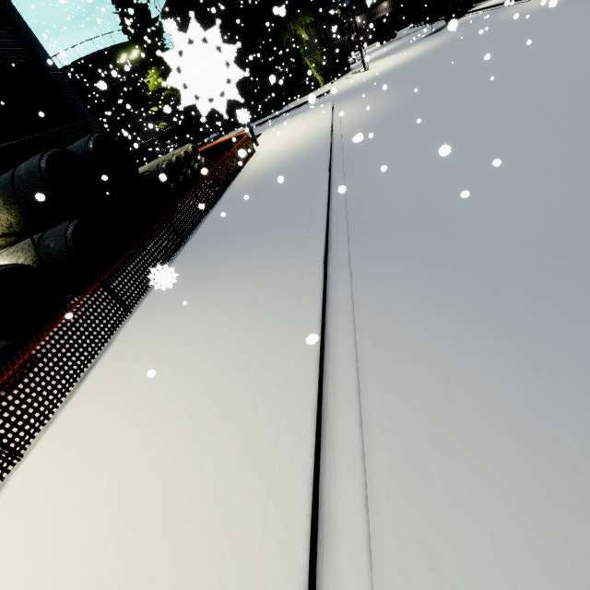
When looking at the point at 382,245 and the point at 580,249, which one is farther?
the point at 382,245

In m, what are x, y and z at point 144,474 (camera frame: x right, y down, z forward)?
(-1.62, 1.93, 3.17)

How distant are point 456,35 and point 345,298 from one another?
2996 cm

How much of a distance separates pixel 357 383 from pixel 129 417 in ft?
10.0

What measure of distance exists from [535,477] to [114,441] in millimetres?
4349

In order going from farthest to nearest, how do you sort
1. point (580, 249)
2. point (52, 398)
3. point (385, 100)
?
point (385, 100) → point (52, 398) → point (580, 249)

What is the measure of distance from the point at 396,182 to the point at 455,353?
16.4ft

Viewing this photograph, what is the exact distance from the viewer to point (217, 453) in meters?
3.02

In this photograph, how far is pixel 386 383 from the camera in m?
3.19

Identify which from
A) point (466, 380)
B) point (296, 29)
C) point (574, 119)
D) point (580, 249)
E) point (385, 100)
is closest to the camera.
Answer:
point (466, 380)

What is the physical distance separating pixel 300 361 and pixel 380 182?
5.65 meters

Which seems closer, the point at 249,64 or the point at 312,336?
the point at 312,336

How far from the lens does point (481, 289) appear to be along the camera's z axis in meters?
3.62

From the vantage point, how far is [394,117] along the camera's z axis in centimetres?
1152

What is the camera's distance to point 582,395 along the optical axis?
2.42 meters

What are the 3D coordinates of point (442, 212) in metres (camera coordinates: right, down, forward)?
(2.62, -1.47, 5.26)

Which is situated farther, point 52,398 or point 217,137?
point 217,137

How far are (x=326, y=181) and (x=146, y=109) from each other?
39.5m

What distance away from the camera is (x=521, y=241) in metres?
3.98

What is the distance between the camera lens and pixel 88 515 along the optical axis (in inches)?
120

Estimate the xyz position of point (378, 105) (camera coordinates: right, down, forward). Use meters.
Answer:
(4.08, -9.26, 14.41)

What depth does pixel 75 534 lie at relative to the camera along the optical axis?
2943mm

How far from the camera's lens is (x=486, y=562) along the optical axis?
1.94 metres
